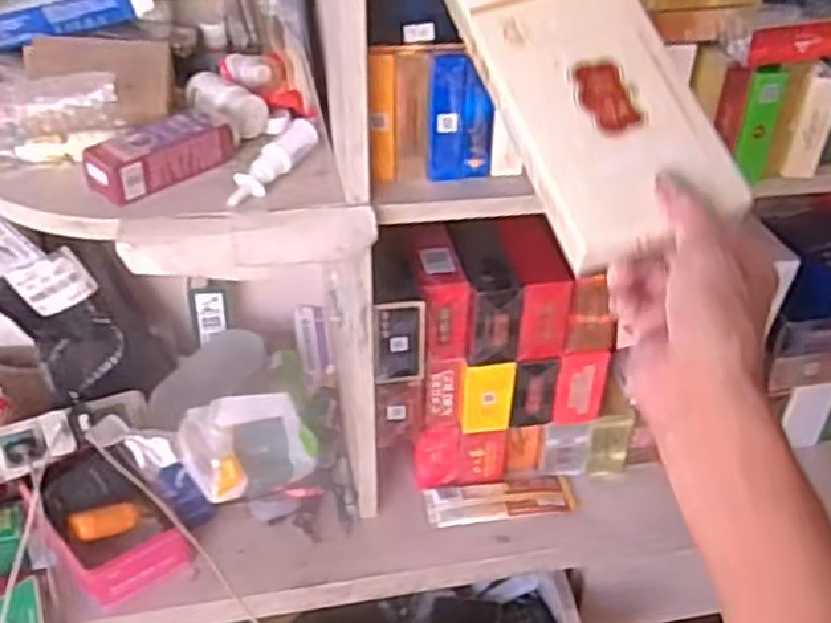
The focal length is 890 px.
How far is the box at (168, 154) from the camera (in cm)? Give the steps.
Endpoints: (88, 184), (229, 127)
True span ≈ 11.9 cm
Span in the image = √((229 - 88)² + (184 - 127)²) = 152 px
Distance from the camera = focal length · true span / span in the image = 890 · 11.9 / 152 = 69.7 cm
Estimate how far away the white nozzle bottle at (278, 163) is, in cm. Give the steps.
Endpoints: (227, 205), (314, 125)
True span ≈ 9.5 cm
Span in the image = √((314 - 227)² + (205 - 125)²) = 118 px
Distance from the camera = focal length · true span / span in the image = 890 · 9.5 / 118 = 71.7 cm
